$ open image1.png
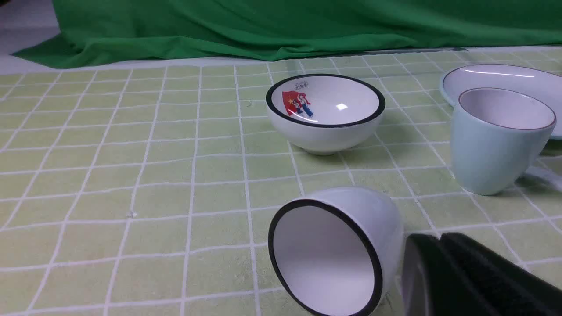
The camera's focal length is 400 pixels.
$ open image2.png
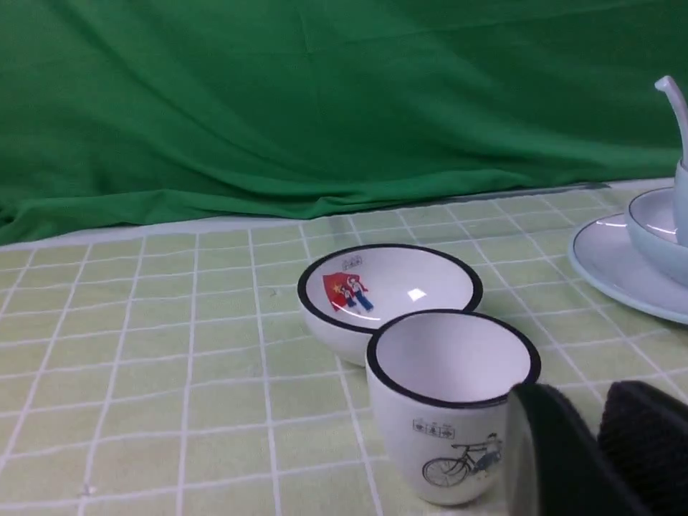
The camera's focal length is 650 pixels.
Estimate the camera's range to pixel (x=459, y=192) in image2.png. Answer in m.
Approximately 0.647m.
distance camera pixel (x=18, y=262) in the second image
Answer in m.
Maybe 0.556m.
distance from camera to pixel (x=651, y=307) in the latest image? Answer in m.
0.429m.
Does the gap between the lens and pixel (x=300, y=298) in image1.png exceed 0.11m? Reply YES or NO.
YES
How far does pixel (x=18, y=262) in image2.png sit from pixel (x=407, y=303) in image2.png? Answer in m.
The distance is about 0.345m.
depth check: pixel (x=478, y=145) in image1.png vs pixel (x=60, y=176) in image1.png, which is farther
Pixel (x=60, y=176) in image1.png is more distant.
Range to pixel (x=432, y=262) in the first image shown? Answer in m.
Its depth is about 0.099m.
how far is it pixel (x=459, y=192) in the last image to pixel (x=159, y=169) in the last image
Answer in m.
Close to 0.294m.
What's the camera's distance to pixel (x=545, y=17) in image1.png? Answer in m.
Looks like 0.645m.
